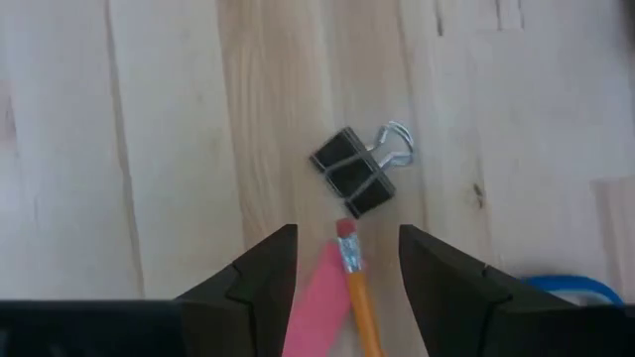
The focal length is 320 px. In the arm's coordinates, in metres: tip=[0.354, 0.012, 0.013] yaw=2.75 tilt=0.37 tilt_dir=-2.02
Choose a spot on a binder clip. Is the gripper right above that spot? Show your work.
Binder clip: pixel (359, 170)
Where the gripper would land: (342, 224)
Gap right in the image ≈ 0.006 m
Gap up in the image ≈ 0.022 m
Image right, in the arm's axes = (cos(yaw), sin(yaw)) = (cos(2.75), sin(2.75)) = (-0.924, 0.382)
Image up, in the arm's axes = (-sin(yaw), cos(yaw)) = (-0.382, -0.924)
Move = gap right × image right + gap up × image up = 0.006 × (-0.924, 0.382) + 0.022 × (-0.382, -0.924) = (-0.014, -0.018) m
Target = tip + move = (0.354, 0.012) + (-0.014, -0.018) = (0.340, -0.006) m
Length of the move = √((-0.014)² + (-0.018)²) = 0.023 m
Lined up (within 0.02 m)? 0.023 ≥ 0.02, so no
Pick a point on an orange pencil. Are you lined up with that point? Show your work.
Orange pencil: pixel (354, 291)
Where the gripper would land: (342, 224)
Gap right in the image ≈ 0.004 m
Gap up in the image ≈ -0.026 m
Image right, in the arm's axes = (cos(yaw), sin(yaw)) = (cos(2.75), sin(2.75)) = (-0.924, 0.382)
Image up, in the arm's axes = (-sin(yaw), cos(yaw)) = (-0.382, -0.924)
Move = gap right × image right + gap up × image up = 0.004 × (-0.924, 0.382) + (-0.026) × (-0.382, -0.924) = (0.006, 0.026) m
Target = tip + move = (0.354, 0.012) + (0.006, 0.026) = (0.360, 0.038) m
Length of the move = √(0.006² + 0.026²) = 0.027 m
Lined up (within 0.02 m)? 0.027 ≥ 0.02, so no
